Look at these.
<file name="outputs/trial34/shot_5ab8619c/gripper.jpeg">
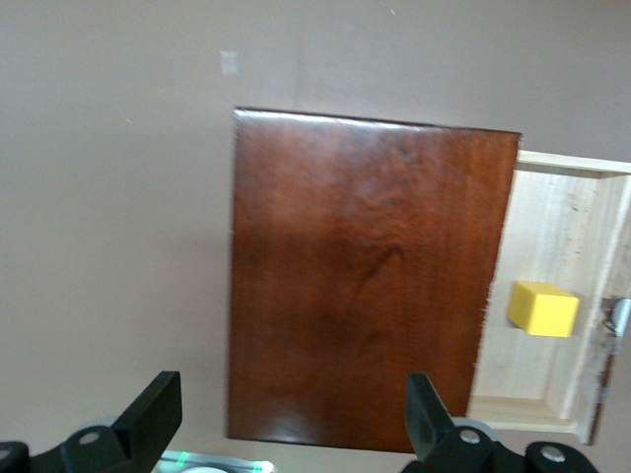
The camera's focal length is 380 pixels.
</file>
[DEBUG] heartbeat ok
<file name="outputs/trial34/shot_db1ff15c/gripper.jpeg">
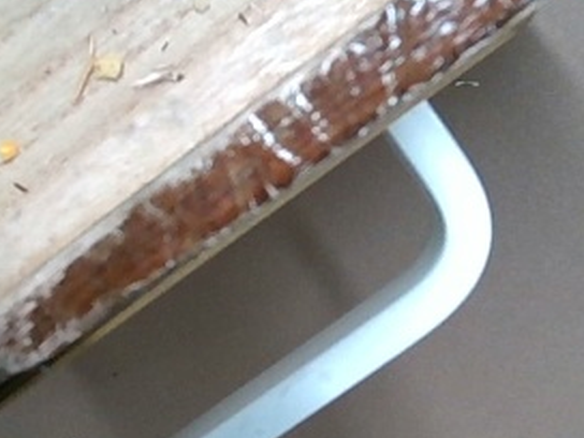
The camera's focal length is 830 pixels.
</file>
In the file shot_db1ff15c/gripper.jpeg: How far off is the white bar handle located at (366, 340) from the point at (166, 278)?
47 mm
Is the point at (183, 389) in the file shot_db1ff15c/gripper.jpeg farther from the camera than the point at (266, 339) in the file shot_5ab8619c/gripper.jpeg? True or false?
false
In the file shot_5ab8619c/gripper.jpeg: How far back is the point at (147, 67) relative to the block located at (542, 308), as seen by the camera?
107 mm
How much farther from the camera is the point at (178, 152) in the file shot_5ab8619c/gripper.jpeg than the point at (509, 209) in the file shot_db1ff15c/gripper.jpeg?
284 mm
